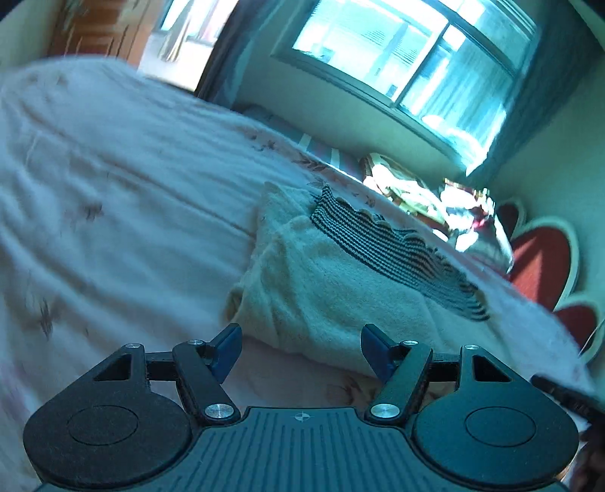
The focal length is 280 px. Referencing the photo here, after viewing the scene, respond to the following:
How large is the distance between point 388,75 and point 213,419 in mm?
2200

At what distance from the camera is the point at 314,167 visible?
0.494 metres

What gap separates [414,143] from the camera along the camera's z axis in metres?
1.787

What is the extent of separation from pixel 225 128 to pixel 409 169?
1761mm

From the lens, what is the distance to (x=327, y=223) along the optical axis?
35.5cm

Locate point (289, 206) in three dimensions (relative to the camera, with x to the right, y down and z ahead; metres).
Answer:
(-0.016, -0.068, 0.352)

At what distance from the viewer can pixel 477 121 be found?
1706 mm

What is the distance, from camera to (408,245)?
415 millimetres

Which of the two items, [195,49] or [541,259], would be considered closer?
[541,259]

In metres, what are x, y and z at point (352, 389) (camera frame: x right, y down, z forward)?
(0.042, 0.108, 0.219)

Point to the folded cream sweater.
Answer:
[340,299]

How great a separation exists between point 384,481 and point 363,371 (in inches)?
7.85

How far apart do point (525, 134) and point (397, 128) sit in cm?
106.5

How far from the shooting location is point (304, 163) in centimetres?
49.2

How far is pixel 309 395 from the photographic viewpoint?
0.199 metres

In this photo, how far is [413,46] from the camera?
1476 millimetres

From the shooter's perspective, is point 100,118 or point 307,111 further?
point 307,111

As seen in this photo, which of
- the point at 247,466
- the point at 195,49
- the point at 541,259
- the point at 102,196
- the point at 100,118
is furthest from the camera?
the point at 195,49
